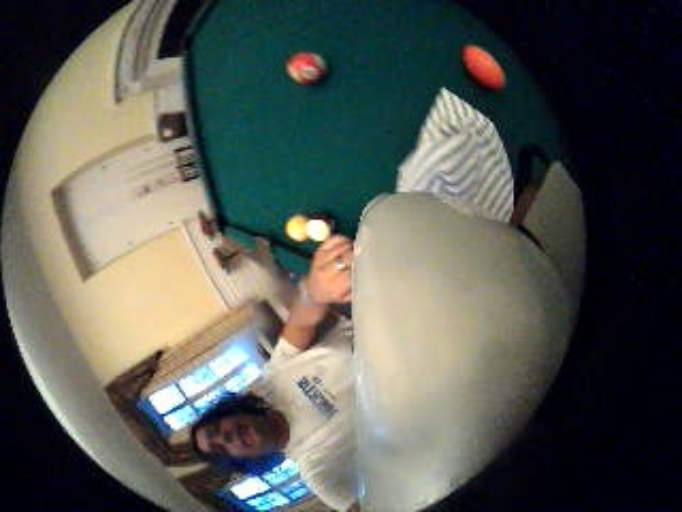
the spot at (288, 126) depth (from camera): 0.29 m.
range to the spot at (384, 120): 0.18 m.
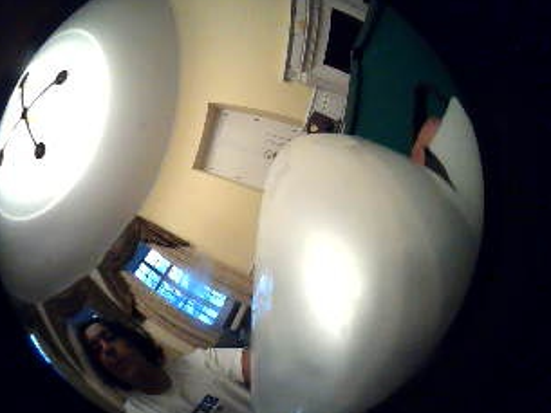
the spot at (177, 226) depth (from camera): 2.26 m.
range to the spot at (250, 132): 2.54 m.
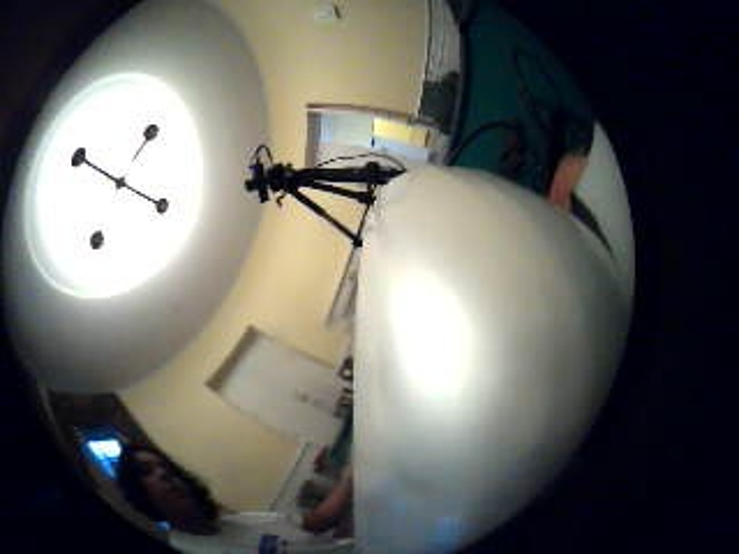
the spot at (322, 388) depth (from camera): 2.81 m.
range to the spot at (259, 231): 3.60 m.
